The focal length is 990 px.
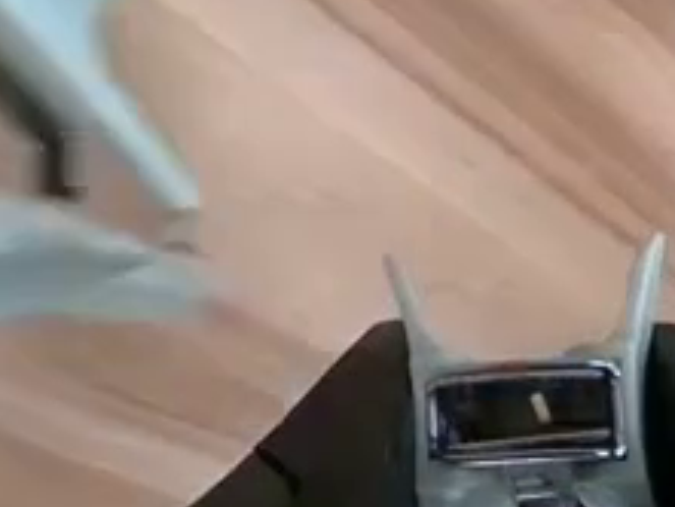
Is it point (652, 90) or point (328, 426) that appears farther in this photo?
point (652, 90)

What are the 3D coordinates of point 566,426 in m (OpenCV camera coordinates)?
(0.021, 0.015, 0.088)

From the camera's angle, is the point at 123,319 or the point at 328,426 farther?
the point at 123,319

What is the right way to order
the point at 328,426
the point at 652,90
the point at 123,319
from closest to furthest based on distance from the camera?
the point at 328,426, the point at 652,90, the point at 123,319

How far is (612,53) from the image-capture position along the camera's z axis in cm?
14.5

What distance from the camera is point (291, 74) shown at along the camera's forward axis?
0.15 meters

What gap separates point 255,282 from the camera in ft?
0.58

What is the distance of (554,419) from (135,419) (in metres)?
0.13

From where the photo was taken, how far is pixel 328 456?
0.245ft

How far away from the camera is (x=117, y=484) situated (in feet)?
0.71

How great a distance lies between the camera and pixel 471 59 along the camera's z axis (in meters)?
0.14

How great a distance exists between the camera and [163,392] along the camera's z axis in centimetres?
19.5

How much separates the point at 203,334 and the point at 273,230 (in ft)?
0.09

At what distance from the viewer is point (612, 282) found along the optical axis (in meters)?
0.18

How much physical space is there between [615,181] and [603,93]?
19 mm

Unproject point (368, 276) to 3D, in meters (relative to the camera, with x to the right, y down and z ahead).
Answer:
(0.006, 0.004, 0.176)

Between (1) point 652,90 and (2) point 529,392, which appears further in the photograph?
(1) point 652,90

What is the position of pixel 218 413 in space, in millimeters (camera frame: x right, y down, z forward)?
(-23, 31, 201)

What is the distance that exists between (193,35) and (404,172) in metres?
0.04

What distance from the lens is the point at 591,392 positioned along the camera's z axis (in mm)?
88

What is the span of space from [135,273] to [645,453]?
0.10 meters

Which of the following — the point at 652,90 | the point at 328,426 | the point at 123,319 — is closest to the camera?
the point at 328,426
